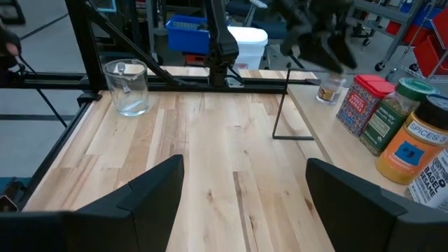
### Need the left-right offset of the lid at (431, 111) wrt the fingertips. In millimetres, please. Answer in JSON. Positive means left.
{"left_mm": -212}

### Along the gripper's forward direction, how far do the fingertips have left to the lid at (431, 111)? In millimetres, please. Answer in JSON.
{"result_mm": 138}

